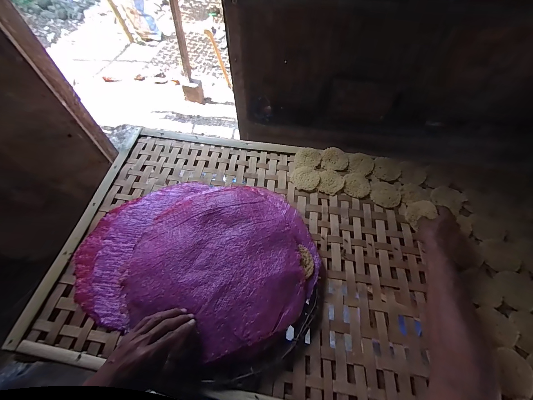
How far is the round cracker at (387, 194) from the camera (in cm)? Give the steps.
Edges: (369, 195), (401, 195)
Real size: about 8.5 cm
Size in pixels = 401 - 369 = 32 px
Focal length: about 240 px
Depth = focal length * real size / size in pixels = 240 * 8.5 / 32 = 63.8 cm
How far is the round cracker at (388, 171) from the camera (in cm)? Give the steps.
Edges: (373, 170), (401, 170)
Real size: about 8.1 cm
Size in pixels = 401 - 373 = 28 px
Depth = focal length * real size / size in pixels = 240 * 8.1 / 28 = 69.4 cm
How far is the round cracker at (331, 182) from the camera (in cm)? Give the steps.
Edges: (318, 185), (344, 185)
Real size: about 7.2 cm
Size in pixels = 344 - 318 = 26 px
Depth = focal length * real size / size in pixels = 240 * 7.2 / 26 = 66.5 cm
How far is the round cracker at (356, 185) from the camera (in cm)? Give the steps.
Edges: (344, 186), (370, 186)
Real size: about 7.2 cm
Size in pixels = 370 - 344 = 26 px
Depth = focal length * real size / size in pixels = 240 * 7.2 / 26 = 66.5 cm
